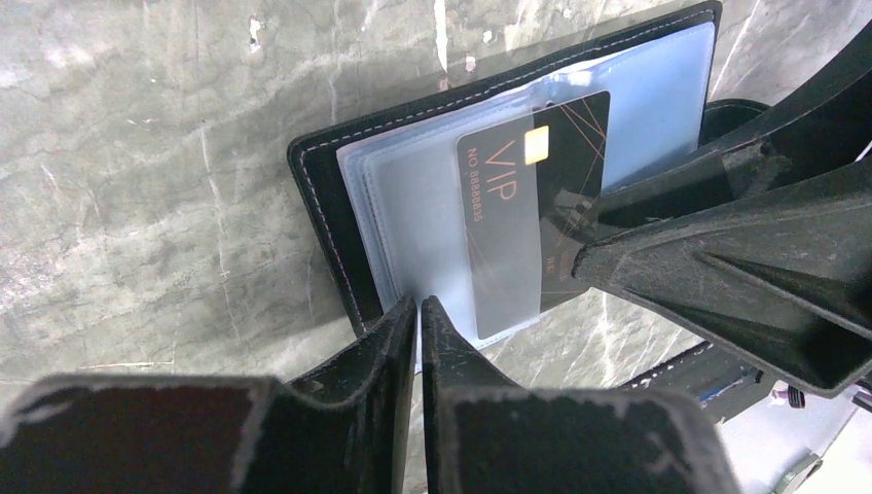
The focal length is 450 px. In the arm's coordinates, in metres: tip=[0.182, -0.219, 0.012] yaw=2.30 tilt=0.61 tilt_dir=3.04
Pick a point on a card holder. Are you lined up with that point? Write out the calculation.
Card holder: pixel (373, 167)
Spot straight below the gripper: (405, 287)
Gap right in the image ≈ -0.013 m
Gap up in the image ≈ 0.050 m
Image right, in the arm's axes = (cos(yaw), sin(yaw)) = (cos(2.30), sin(2.30)) = (-0.666, 0.746)
Image up, in the arm's axes = (-sin(yaw), cos(yaw)) = (-0.746, -0.666)
Move = gap right · image right + gap up · image up = -0.013 · (-0.666, 0.746) + 0.050 · (-0.746, -0.666) = (-0.029, -0.043) m
New position = tip + move = (0.182, -0.219) + (-0.029, -0.043) = (0.153, -0.262) m
Distance to move = √((-0.029)² + (-0.043)²) = 0.052 m
Lined up (within 0.02 m)? 0.052 ≥ 0.02, so no
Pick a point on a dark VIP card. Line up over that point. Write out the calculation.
Dark VIP card: pixel (531, 160)
Spot straight below the gripper: (405, 287)
Gap right in the image ≈ 0.039 m
Gap up in the image ≈ 0.045 m
Image right, in the arm's axes = (cos(yaw), sin(yaw)) = (cos(2.30), sin(2.30)) = (-0.666, 0.746)
Image up, in the arm's axes = (-sin(yaw), cos(yaw)) = (-0.746, -0.666)
Move = gap right · image right + gap up · image up = 0.039 · (-0.666, 0.746) + 0.045 · (-0.746, -0.666) = (-0.060, -0.001) m
New position = tip + move = (0.182, -0.219) + (-0.060, -0.001) = (0.122, -0.220) m
Distance to move = √((-0.060)² + (-0.001)²) = 0.060 m
Lined up before the move (within 0.02 m)? 0.060 ≥ 0.02, so no
